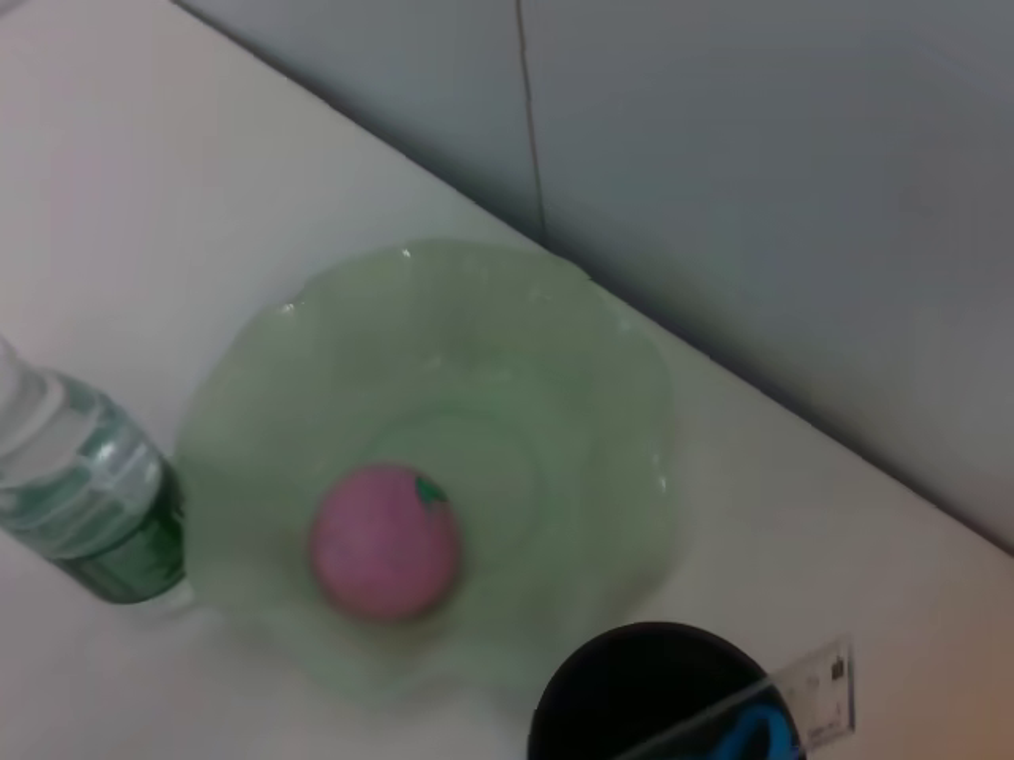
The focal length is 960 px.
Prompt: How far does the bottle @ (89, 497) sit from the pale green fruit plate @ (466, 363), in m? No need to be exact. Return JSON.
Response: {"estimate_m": 0.19}

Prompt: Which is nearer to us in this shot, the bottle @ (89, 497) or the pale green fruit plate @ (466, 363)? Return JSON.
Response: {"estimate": "bottle"}

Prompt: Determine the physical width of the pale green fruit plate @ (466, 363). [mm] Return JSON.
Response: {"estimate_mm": 210}

